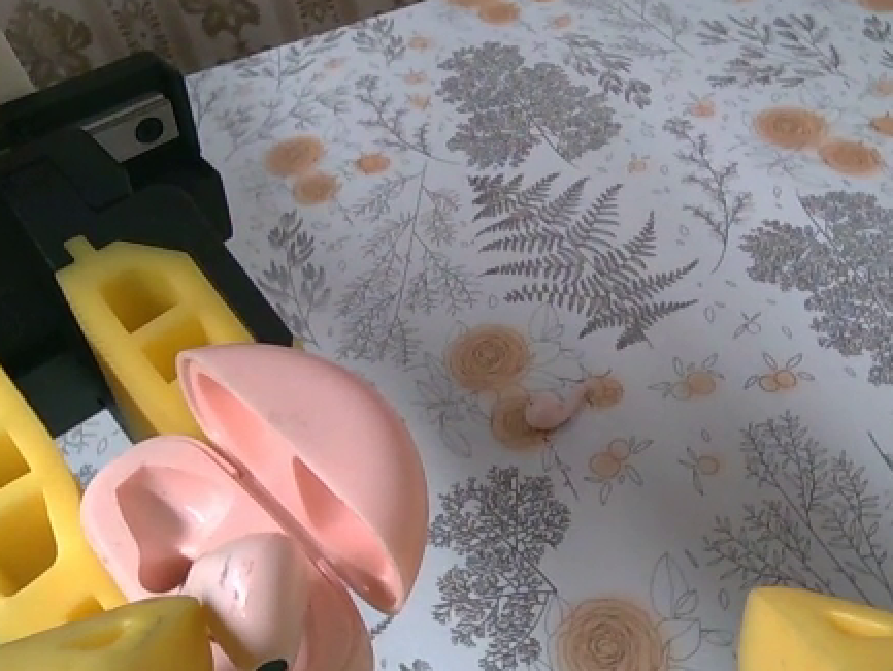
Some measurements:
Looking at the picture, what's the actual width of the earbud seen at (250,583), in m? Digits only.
0.013
